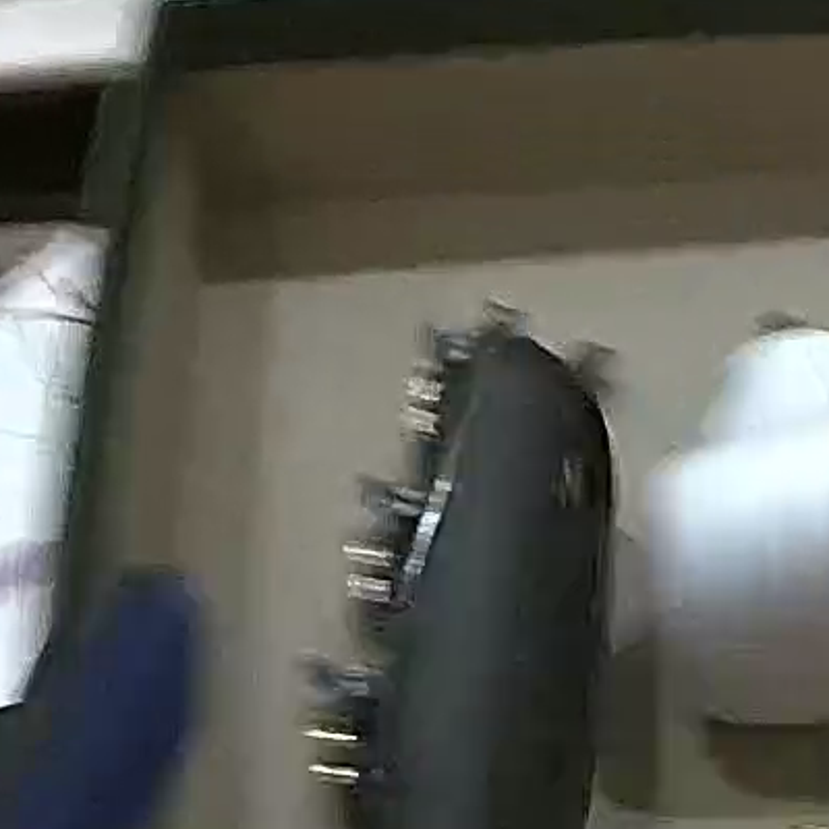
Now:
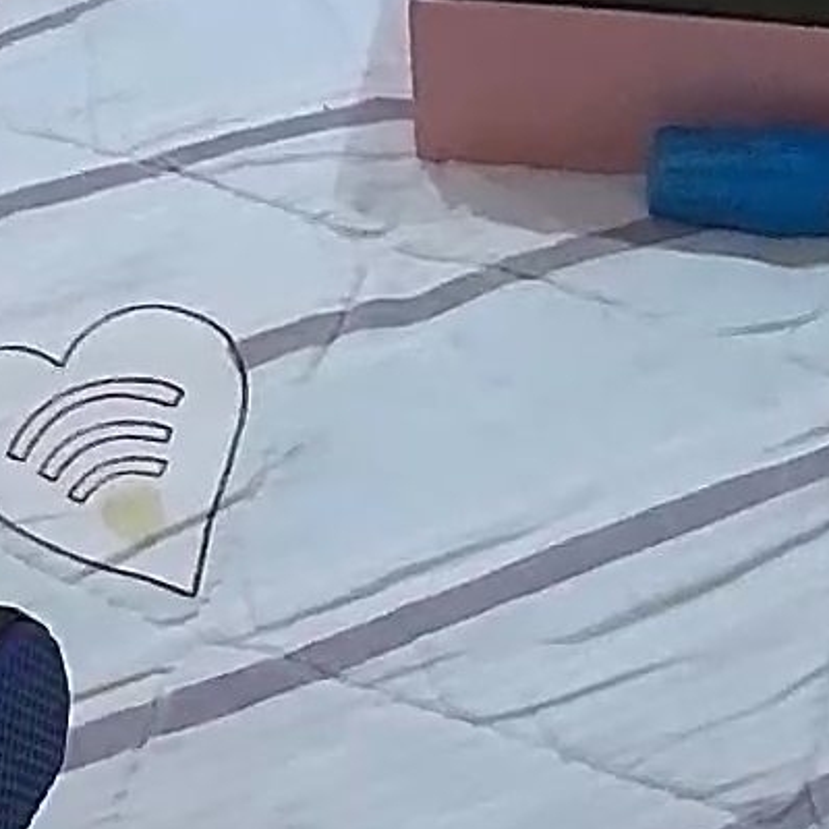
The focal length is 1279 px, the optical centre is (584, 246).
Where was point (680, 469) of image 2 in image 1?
out of view
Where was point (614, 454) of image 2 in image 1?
out of view
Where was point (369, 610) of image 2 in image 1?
out of view
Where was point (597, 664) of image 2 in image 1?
out of view
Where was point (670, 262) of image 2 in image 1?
out of view
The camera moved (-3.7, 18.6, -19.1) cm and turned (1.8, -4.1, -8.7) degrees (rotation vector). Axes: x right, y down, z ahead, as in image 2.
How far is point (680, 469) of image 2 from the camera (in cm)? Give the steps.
In image 1: out of view, so can't triangulate
Depth ≈ 24.3 cm
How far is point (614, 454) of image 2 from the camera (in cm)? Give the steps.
In image 1: out of view, so can't triangulate
Depth ≈ 24.4 cm
